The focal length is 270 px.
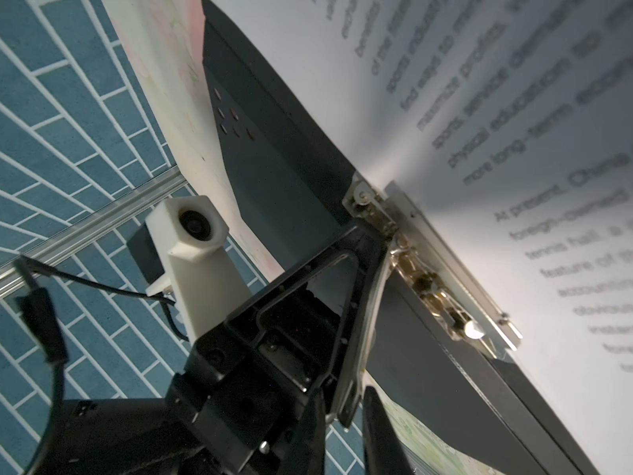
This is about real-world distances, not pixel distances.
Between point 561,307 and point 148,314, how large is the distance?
0.66 meters

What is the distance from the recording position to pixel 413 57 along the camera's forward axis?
0.215 ft

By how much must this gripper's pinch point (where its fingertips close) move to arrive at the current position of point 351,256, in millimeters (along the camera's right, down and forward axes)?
(8, -46, 20)

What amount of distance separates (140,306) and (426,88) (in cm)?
65.3

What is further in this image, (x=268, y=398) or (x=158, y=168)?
(x=158, y=168)

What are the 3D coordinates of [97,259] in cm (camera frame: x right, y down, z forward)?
(-43.4, 4.2, 56.8)

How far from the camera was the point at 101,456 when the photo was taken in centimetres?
12.4

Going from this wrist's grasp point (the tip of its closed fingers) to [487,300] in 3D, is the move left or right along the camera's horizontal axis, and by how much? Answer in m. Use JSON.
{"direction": "right", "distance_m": 0.056}

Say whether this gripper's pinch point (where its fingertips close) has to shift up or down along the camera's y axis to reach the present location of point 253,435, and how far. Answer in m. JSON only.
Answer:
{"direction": "down", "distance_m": 0.019}

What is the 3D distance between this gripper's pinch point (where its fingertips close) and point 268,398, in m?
0.04

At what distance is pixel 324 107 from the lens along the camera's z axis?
4.01 inches

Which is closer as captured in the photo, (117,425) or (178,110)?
(117,425)

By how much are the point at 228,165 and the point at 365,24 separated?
0.21 metres

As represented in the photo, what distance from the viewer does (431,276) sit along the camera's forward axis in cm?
10.9

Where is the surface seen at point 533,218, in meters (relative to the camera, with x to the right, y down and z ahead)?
(0.056, -0.005, 0.064)

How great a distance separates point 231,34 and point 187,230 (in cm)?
9.4

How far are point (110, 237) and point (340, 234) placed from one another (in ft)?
2.09

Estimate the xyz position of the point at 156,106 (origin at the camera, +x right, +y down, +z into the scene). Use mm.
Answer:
(-203, -157, 367)

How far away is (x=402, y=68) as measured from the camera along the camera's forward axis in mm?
69

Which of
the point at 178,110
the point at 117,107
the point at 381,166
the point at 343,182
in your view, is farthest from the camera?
the point at 117,107

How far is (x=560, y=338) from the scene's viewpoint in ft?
0.25

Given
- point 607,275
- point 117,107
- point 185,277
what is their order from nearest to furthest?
point 607,275 → point 185,277 → point 117,107

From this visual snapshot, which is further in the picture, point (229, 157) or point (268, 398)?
point (229, 157)

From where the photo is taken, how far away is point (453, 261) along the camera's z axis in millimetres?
95

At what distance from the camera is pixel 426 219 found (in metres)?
0.09

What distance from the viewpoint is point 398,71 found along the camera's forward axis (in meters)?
0.07

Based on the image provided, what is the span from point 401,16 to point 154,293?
0.560ft
